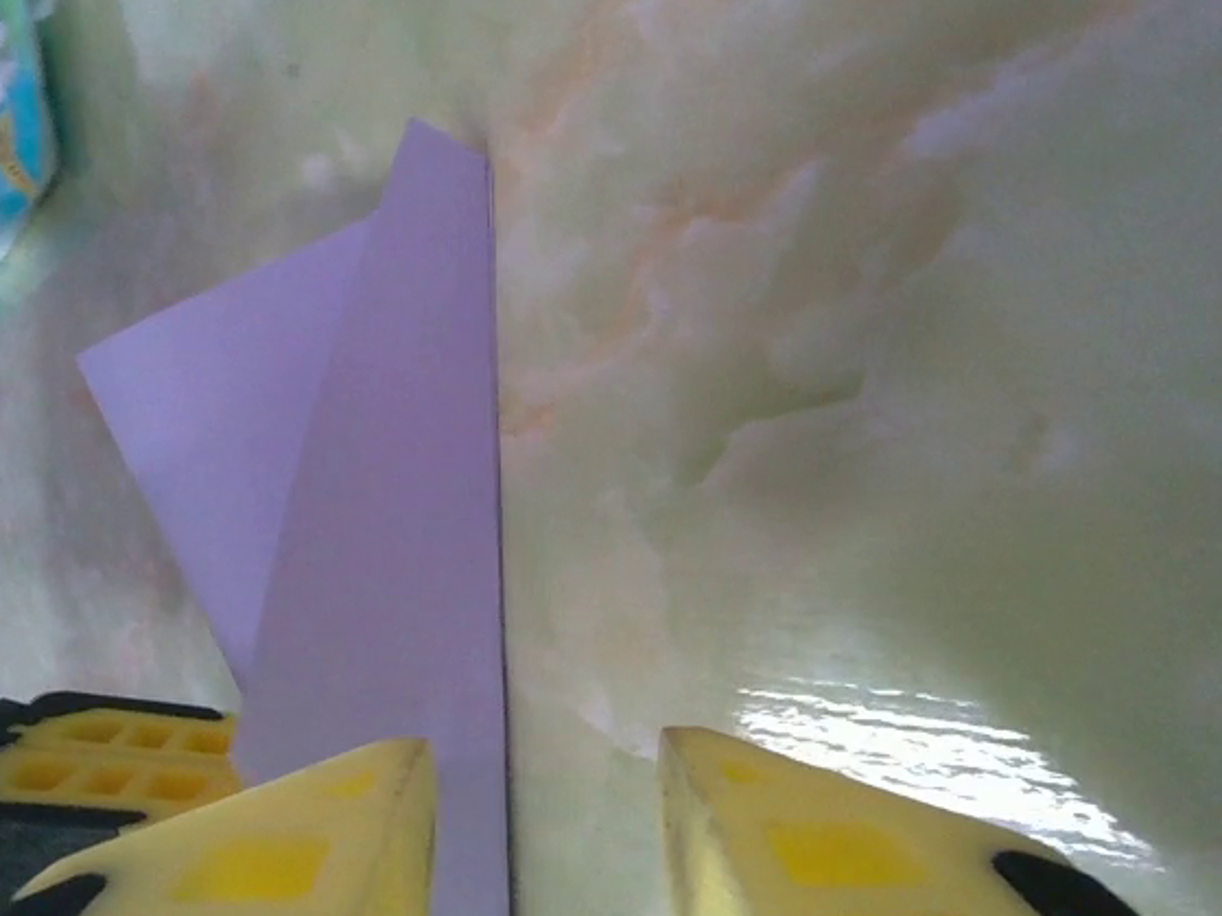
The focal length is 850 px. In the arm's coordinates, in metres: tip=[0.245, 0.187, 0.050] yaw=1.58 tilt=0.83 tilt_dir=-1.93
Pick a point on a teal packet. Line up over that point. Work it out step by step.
Teal packet: at (1, 136)
Spot straight below the gripper: (745, 659)
Gap right in the image ≈ -0.236 m
Gap up in the image ≈ 0.103 m
Image right, in the arm's axes = (cos(yaw), sin(yaw)) = (cos(1.58), sin(1.58)) = (-0.009, 1.000)
Image up, in the arm's axes = (-sin(yaw), cos(yaw)) = (-1.000, -0.009)
Move = gap right × image right + gap up × image up = -0.236 × (-0.009, 1.000) + 0.103 × (-1.000, -0.009) = (-0.101, -0.237) m
Target = tip + move = (0.245, 0.187) + (-0.101, -0.237) = (0.144, -0.050) m
Distance to move = √((-0.101)² + (-0.237)²) = 0.258 m
Lined up before moving (within 0.02 m)? 0.258 ≥ 0.02, so no
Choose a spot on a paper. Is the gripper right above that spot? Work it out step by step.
Paper: at (383, 447)
Spot straight below the gripper: (745, 659)
Gap right in the image ≈ -0.066 m
Gap up in the image ≈ 0.026 m
Image right, in the arm's axes = (cos(yaw), sin(yaw)) = (cos(1.58), sin(1.58)) = (-0.009, 1.000)
Image up, in the arm's axes = (-sin(yaw), cos(yaw)) = (-1.000, -0.009)
Move = gap right × image right + gap up × image up = -0.066 × (-0.009, 1.000) + 0.026 × (-1.000, -0.009) = (-0.025, -0.066) m
Target = tip + move = (0.245, 0.187) + (-0.025, -0.066) = (0.220, 0.121) m
Distance to move = √((-0.025)² + (-0.066)²) = 0.071 m
Lined up (within 0.02 m)? 0.071 ≥ 0.02, so no
